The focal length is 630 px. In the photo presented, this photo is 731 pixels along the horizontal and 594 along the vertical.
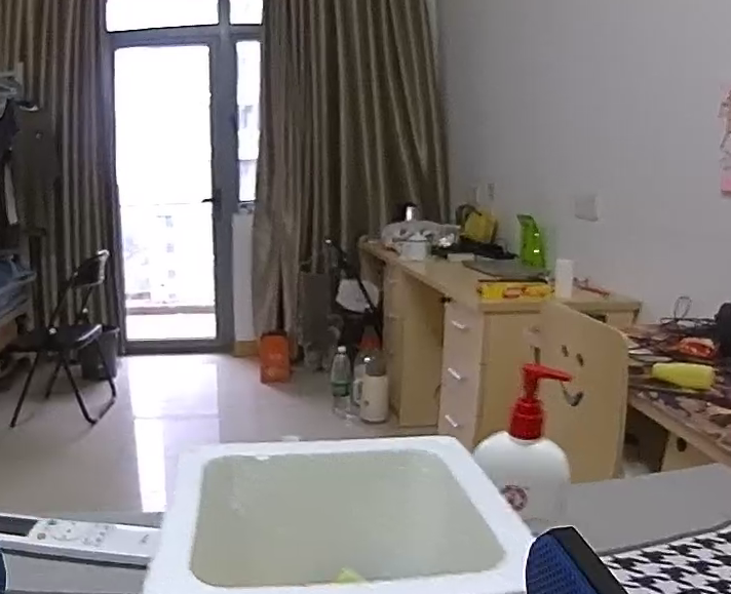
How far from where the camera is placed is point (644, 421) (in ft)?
3.68

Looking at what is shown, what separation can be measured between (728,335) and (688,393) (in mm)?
324

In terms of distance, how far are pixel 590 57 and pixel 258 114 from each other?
2200mm

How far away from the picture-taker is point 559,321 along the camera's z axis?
1.25m

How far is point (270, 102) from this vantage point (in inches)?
140.51

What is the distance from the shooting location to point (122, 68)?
3.55 metres

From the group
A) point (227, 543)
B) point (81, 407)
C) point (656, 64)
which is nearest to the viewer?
point (227, 543)

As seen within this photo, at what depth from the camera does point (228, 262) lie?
12.539ft

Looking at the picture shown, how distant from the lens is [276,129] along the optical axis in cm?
359.2

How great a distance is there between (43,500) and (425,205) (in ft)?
8.89

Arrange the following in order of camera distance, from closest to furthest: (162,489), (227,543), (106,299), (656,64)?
(227,543)
(656,64)
(162,489)
(106,299)

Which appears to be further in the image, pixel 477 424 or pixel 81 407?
pixel 81 407

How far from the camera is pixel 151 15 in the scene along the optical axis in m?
3.53

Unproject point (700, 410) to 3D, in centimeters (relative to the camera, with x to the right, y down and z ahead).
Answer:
(55.7, 17.1, 92.3)

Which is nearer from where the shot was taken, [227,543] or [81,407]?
[227,543]

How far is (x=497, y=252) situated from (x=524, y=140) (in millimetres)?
539

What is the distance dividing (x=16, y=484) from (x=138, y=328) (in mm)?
1866

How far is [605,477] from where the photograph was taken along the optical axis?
1066mm

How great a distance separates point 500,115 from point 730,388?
218.9 cm

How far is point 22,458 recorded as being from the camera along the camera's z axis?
87.50 inches

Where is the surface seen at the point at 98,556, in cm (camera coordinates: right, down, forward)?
(-22.7, 22.5, 47.8)

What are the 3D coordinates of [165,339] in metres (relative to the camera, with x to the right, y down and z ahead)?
(-1.239, 0.257, 3.798)
